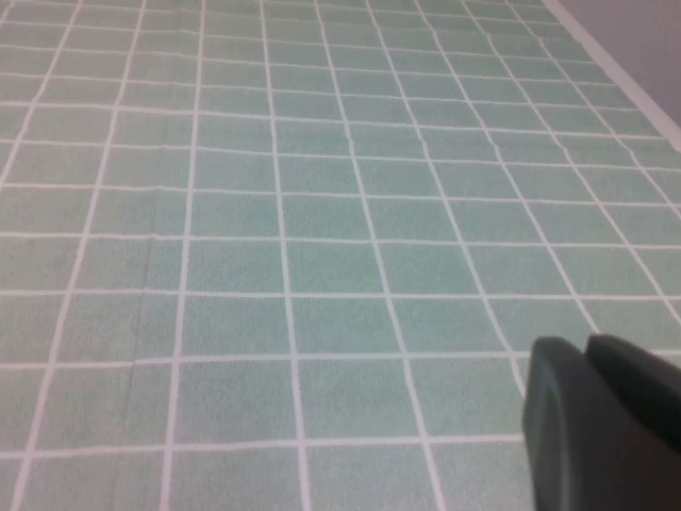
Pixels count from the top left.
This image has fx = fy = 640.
Which has more distance from the camera: the surface at (52,376) or the surface at (80,84)? Answer in a sentence.

I'd go with the surface at (80,84).

How far from the camera would you say the surface at (214,342) is in cm? A rough figure will do. Tell me briefly.

Roughly 28 cm from the viewpoint.

If you measured from the camera, would the surface at (261,39) or the surface at (641,169) be closer? Tell me briefly.

Looks like the surface at (641,169).

Seen from the camera, which is farther off, the surface at (402,88) or the surface at (507,345)? Answer in a sentence.

It would be the surface at (402,88).

